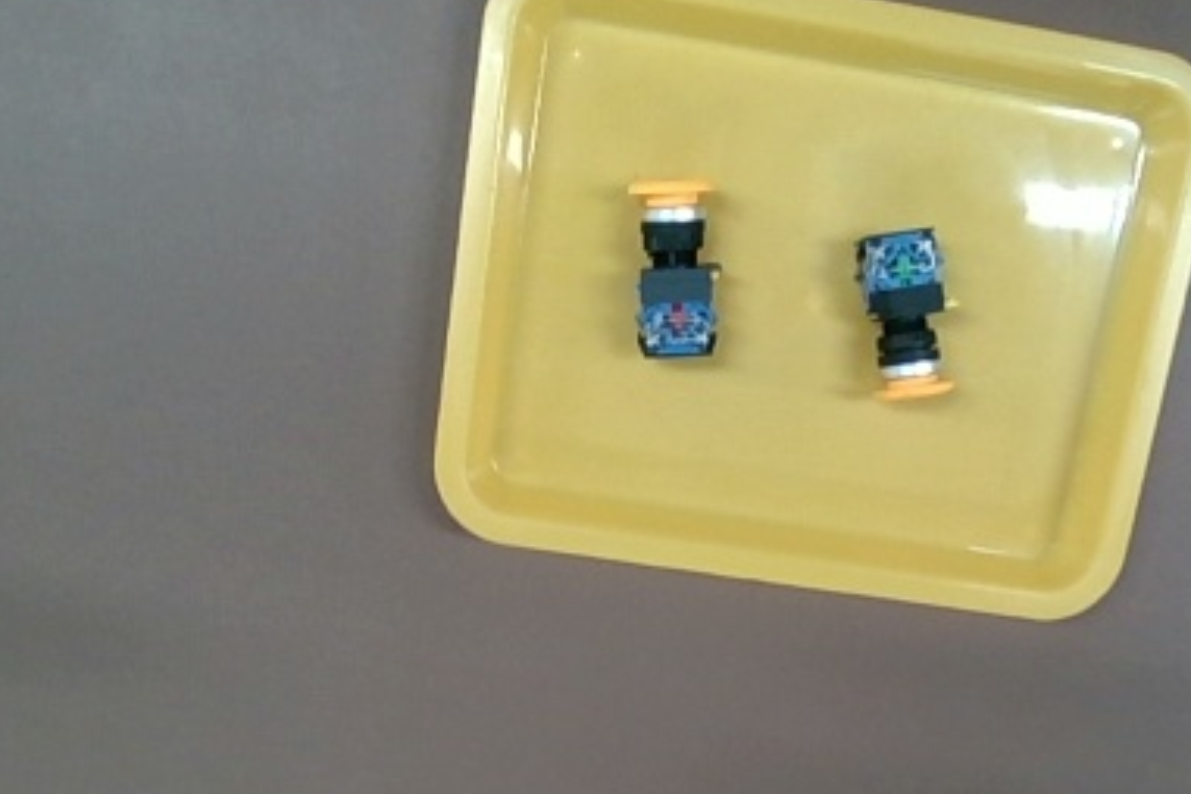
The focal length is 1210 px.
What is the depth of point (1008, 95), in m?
0.563
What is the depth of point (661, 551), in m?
0.580
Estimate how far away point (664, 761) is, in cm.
62.7
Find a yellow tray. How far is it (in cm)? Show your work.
Position in the image: (842, 117)
Edges: (459, 231), (1172, 350)
Size in pixels = sqrt((1172 - 459)**2 + (350 - 231)**2) = 723 px
True size ~ 33.5 cm
Distance from the camera = focal length * true size / size in pixels = 1210 * 33.5 / 723 = 56.1 cm
